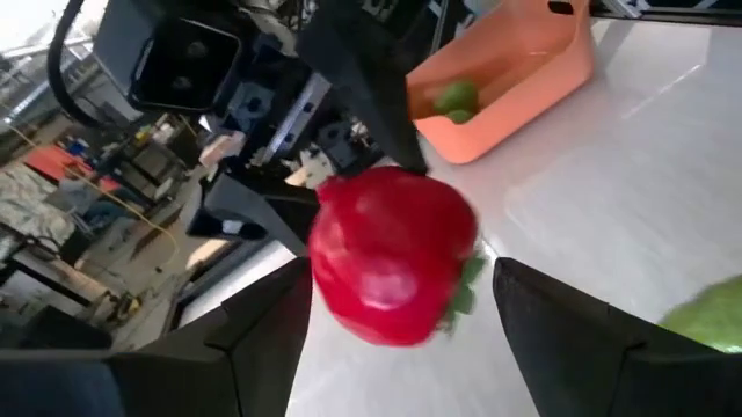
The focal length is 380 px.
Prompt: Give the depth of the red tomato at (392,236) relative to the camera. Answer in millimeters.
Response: 120 mm

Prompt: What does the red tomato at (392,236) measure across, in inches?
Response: 2.1 in

